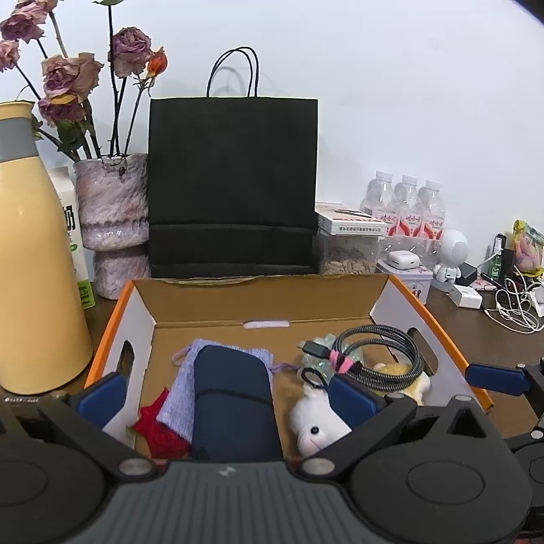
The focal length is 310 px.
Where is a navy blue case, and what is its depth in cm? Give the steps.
Pixel: (234, 406)
Endpoints: (194, 404), (273, 404)
Apparent size = 273 - 194 = 79 px
Physical size ≈ 6.6 cm
Distance from the camera = focal length × physical size / apparent size = 310 × 6.6 / 79 = 25.9 cm
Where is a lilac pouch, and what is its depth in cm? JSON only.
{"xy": [182, 397], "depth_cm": 24.5}
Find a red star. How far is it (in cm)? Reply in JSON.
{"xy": [156, 426], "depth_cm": 22.4}
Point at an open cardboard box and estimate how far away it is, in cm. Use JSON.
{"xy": [261, 301], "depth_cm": 37.5}
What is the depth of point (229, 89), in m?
0.457
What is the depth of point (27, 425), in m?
0.077
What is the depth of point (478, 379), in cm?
16.9
